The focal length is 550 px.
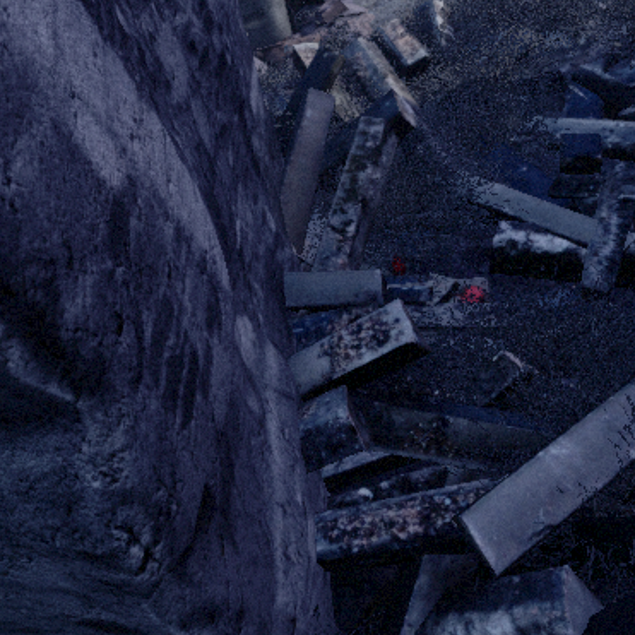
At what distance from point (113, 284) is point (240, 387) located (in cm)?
93

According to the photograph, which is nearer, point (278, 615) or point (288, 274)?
point (278, 615)

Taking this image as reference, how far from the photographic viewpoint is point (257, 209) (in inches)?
110

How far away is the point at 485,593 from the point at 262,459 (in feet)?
2.66

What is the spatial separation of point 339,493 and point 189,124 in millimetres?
1608

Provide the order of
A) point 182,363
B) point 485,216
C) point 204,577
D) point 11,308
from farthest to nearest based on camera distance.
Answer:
point 485,216
point 204,577
point 182,363
point 11,308

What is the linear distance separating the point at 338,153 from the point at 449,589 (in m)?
2.69

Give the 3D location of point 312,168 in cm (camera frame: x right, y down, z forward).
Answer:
(-5, -97, 354)

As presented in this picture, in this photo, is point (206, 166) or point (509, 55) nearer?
point (206, 166)

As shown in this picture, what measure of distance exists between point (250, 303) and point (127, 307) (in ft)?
4.38

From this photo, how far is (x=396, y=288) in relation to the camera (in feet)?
10.2

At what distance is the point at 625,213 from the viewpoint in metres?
2.99

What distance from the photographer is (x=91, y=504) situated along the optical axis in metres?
0.79

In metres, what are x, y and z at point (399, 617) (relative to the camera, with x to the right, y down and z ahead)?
(0.26, 1.01, 1.94)

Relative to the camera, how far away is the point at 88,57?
0.96 meters

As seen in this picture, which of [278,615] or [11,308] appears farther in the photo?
[278,615]

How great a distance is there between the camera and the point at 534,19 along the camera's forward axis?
15.0ft

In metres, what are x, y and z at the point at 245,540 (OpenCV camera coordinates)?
(-0.20, 0.60, 1.49)

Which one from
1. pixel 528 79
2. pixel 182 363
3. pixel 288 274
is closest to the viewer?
pixel 182 363

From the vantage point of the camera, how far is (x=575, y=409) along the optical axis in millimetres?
2025

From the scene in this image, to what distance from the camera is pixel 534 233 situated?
3.07 meters

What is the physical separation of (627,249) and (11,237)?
9.55 ft

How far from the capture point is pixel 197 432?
110 cm
